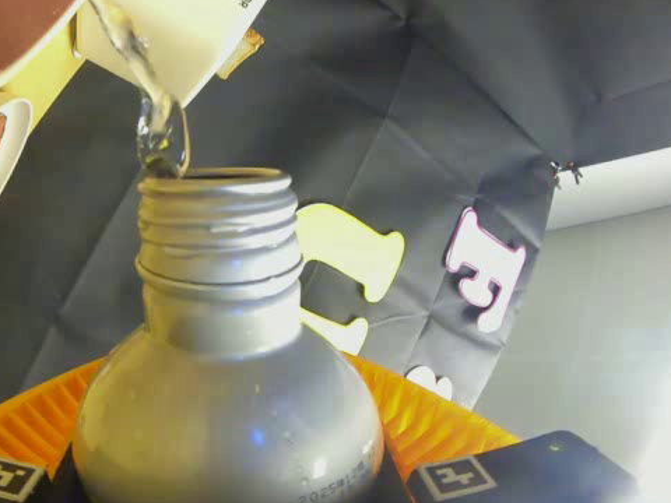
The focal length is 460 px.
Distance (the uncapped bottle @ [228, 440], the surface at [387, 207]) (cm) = 88.4
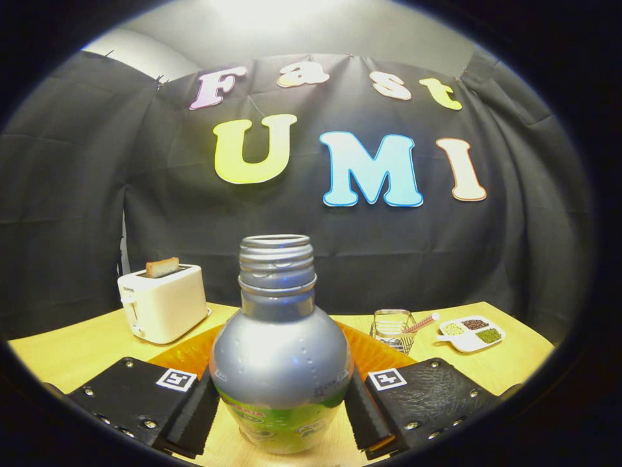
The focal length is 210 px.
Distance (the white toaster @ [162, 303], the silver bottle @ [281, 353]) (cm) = 37.1
